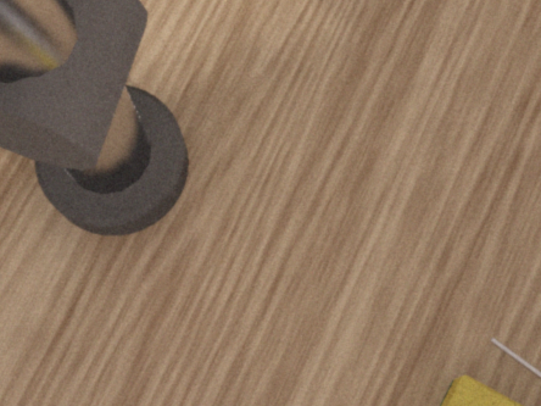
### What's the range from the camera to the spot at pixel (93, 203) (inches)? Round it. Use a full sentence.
In this image, the depth of the spot at pixel (93, 203) is roughly 22 inches.

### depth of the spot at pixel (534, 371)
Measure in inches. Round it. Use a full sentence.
The spot at pixel (534, 371) is at a depth of 22 inches.

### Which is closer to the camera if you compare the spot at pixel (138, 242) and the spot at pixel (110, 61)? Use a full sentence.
In the depth comparison of the spot at pixel (138, 242) and the spot at pixel (110, 61), the closer one is the spot at pixel (110, 61).

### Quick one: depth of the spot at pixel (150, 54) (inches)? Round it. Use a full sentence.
The range from the camera to the spot at pixel (150, 54) is 25 inches.

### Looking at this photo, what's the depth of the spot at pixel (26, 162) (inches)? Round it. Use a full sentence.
Relative to the camera, the spot at pixel (26, 162) sits at a depth of 24 inches.

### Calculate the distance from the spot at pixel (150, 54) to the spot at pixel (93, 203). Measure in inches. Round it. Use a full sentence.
In the real scene, the spot at pixel (150, 54) and the spot at pixel (93, 203) are separated by 5 inches, point to point.

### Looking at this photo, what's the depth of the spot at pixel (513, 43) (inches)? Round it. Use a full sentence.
The depth of the spot at pixel (513, 43) is 24 inches.

